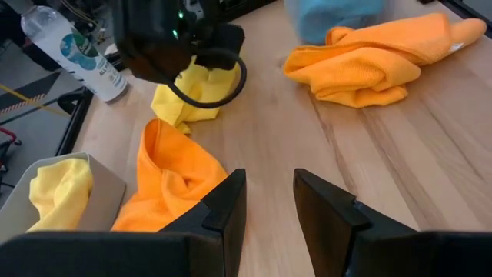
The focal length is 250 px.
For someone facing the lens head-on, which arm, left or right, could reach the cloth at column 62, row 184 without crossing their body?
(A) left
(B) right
B
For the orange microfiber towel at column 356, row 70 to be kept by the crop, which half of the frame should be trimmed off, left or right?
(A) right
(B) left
B
